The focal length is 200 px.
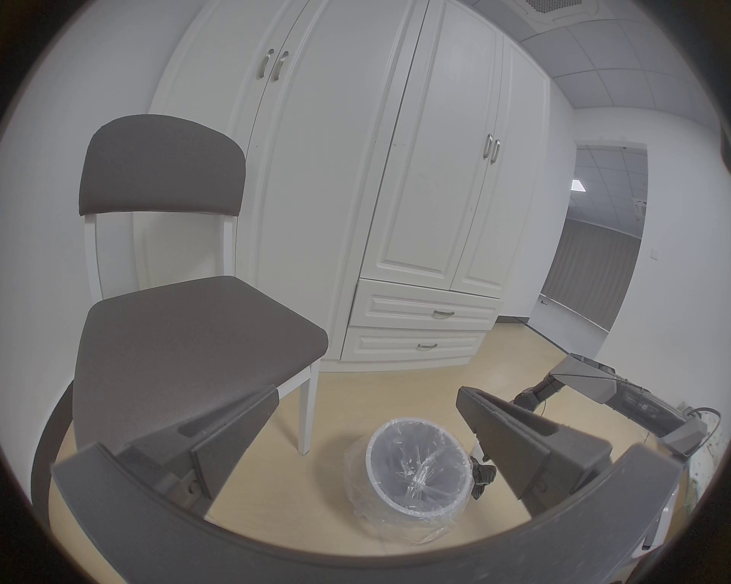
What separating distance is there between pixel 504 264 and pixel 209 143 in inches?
46.10

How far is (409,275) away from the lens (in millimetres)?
712

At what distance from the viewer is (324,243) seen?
1.937 ft

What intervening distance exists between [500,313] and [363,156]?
6.761 ft

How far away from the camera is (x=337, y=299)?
0.678 m

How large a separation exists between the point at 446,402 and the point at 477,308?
18.14 inches

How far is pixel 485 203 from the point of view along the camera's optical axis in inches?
26.52

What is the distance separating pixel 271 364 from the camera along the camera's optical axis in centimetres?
23.7

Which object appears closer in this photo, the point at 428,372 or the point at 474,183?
the point at 474,183

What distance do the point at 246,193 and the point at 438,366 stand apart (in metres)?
1.133

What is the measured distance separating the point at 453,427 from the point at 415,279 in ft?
2.010

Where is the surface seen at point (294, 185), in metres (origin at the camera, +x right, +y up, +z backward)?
(-0.201, 0.303, -0.499)

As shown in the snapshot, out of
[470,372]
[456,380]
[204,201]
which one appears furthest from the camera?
[470,372]

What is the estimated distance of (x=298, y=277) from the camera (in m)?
0.612

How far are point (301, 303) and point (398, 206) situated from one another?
0.453 m

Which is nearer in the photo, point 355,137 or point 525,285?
point 355,137

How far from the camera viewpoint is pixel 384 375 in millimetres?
878

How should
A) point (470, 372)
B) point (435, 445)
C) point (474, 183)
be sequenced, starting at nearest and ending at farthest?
point (435, 445) → point (474, 183) → point (470, 372)

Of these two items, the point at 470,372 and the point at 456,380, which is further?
the point at 470,372

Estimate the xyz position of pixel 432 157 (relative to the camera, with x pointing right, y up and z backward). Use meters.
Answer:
(0.224, 0.448, -0.558)

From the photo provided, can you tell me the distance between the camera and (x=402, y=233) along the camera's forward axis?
0.644 metres

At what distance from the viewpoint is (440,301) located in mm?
787

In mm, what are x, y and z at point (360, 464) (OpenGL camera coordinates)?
(-9, -338, -313)
